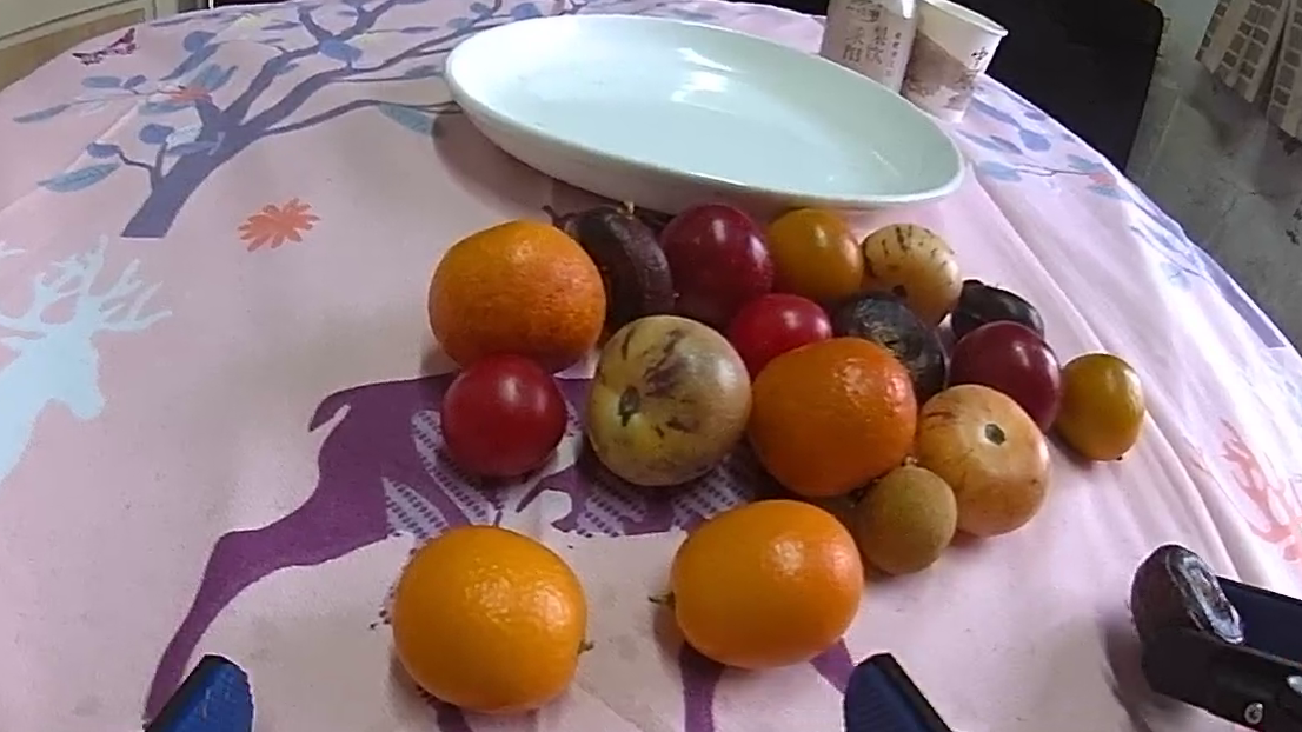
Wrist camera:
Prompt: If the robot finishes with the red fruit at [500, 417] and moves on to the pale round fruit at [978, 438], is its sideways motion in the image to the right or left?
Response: Right

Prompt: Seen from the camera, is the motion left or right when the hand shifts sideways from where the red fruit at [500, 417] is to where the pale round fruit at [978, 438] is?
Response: Right

